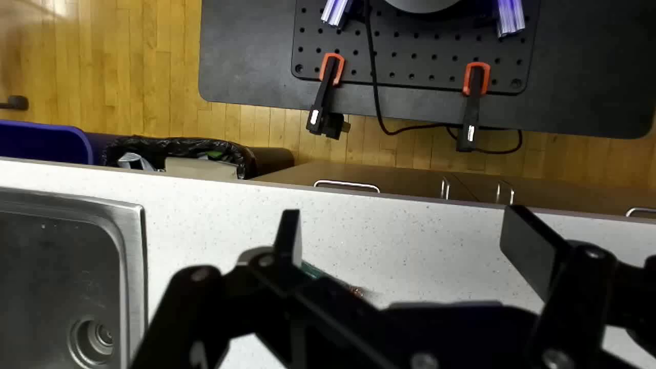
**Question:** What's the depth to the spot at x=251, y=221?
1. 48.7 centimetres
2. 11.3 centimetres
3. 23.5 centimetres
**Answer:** 1

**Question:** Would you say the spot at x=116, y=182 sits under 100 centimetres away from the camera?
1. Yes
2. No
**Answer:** 1

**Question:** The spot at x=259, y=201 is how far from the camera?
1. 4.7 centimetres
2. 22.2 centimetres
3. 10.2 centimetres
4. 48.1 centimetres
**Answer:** 4

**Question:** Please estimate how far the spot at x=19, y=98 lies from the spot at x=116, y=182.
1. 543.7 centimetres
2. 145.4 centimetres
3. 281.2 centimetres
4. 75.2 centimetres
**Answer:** 2

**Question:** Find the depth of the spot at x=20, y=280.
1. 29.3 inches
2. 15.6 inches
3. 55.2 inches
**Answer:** 1

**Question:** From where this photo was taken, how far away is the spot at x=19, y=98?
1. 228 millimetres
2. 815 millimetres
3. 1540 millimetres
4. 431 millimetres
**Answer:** 3

